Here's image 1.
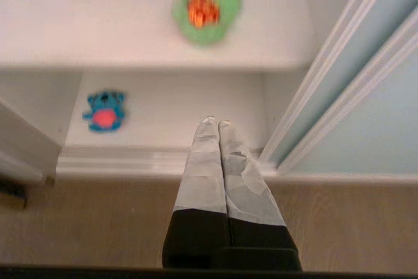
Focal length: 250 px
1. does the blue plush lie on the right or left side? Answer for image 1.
left
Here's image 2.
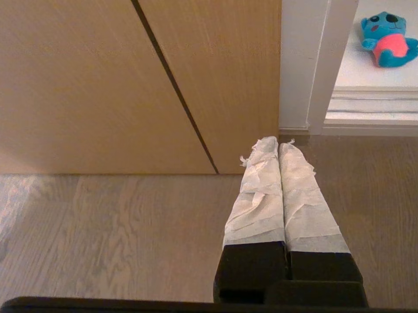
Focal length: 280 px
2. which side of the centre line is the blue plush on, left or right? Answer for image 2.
right
